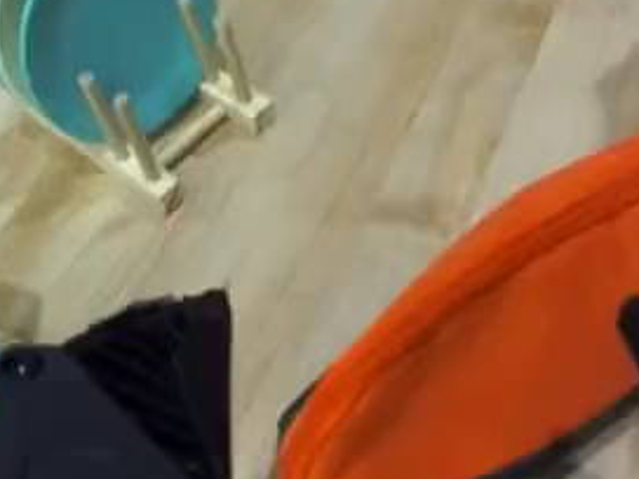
**i need the depth for pixel (163, 351)**
approximately 0.142 metres

**Please tell me the depth of pixel (499, 451) as seen from the camera.**
approximately 0.311 metres

**Which is the closer of the two, pixel (88, 409) or pixel (590, 12)?**
pixel (88, 409)

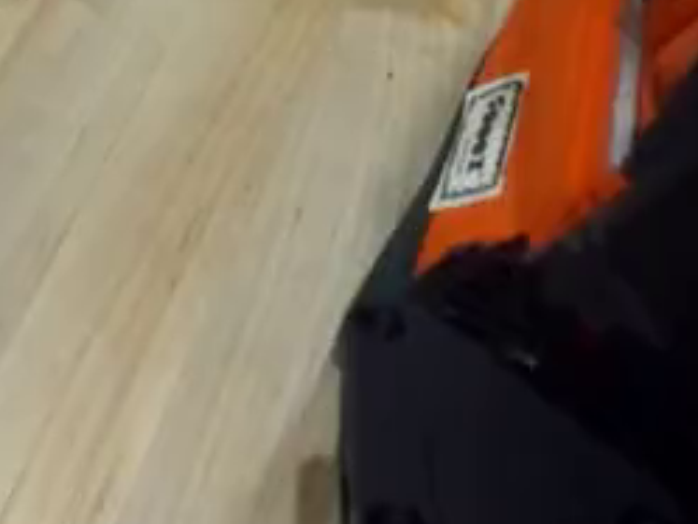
**i need the depth for pixel (135, 214)**
approximately 0.281 metres

**Please tell me the depth of pixel (662, 334) as seen from the camera.**
approximately 0.119 metres

**Which is the closer of the two, pixel (113, 166) or pixel (534, 99)?**
pixel (534, 99)

